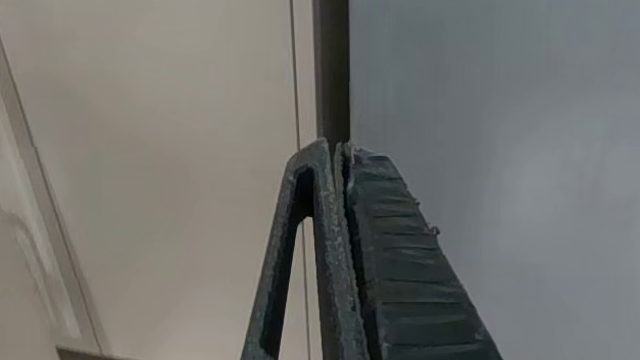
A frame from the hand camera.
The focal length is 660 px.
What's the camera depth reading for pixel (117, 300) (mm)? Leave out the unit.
830
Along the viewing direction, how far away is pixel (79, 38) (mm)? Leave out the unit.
623
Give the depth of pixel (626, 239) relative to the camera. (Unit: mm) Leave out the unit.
518
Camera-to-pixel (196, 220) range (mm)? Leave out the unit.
719
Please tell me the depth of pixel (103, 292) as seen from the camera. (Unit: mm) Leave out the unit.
829
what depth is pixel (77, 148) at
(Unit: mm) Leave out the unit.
702
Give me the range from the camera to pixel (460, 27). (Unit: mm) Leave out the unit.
457
